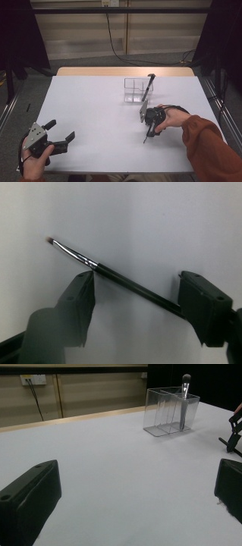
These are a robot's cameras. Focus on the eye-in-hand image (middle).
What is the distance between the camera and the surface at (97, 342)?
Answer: 11.1 cm
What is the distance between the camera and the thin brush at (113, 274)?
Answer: 10.3 cm
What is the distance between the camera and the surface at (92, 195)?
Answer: 10.0 cm
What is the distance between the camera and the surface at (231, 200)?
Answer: 9.8 cm
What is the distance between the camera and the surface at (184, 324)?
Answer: 10.8 cm
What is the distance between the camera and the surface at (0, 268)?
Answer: 10.8 cm
